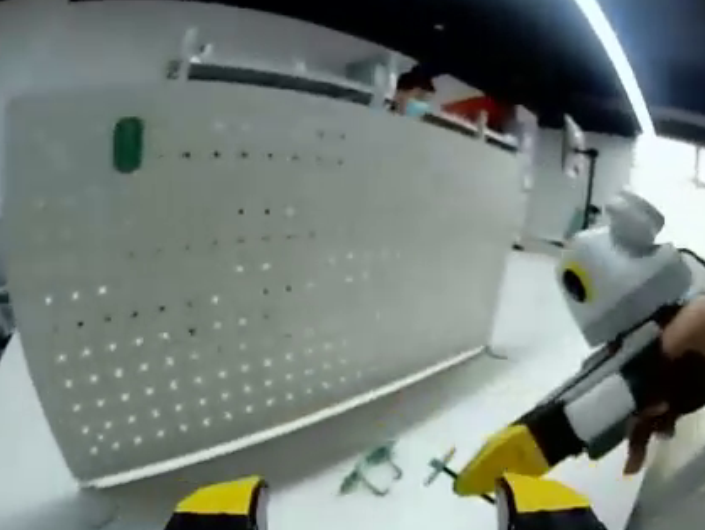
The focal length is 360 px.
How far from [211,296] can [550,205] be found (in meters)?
5.399

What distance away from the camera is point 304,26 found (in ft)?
8.749

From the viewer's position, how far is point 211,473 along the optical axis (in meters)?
0.312

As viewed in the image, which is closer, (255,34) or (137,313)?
(137,313)

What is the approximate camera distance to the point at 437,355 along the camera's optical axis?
55.9cm

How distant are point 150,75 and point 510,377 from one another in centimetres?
286.1

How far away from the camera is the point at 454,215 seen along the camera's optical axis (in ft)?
1.641

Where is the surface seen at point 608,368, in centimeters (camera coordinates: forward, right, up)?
(13.4, 12.1, -4.6)

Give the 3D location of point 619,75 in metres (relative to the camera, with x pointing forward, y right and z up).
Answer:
(2.492, 2.589, 2.055)

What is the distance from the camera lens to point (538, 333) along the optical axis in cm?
74.8

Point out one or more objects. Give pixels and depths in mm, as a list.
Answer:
- white perforated mounting plate [255, 281]: 335 mm

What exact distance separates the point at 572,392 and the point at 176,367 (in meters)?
0.317

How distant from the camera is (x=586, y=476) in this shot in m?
0.304

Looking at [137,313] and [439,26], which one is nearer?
[137,313]

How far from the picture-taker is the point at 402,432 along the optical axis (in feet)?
1.329

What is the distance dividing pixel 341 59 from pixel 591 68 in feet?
9.390

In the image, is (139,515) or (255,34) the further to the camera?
(255,34)

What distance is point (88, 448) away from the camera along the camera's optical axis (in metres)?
0.244
